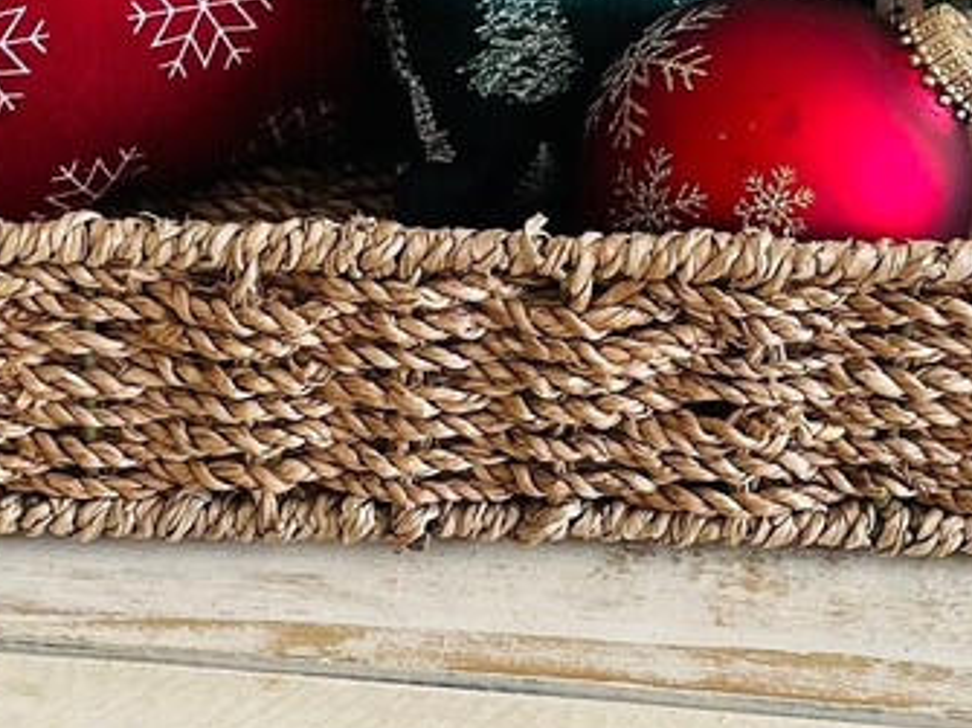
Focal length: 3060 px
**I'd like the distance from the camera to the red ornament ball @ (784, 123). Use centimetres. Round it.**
54 cm

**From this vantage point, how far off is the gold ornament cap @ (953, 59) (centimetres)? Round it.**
55 cm

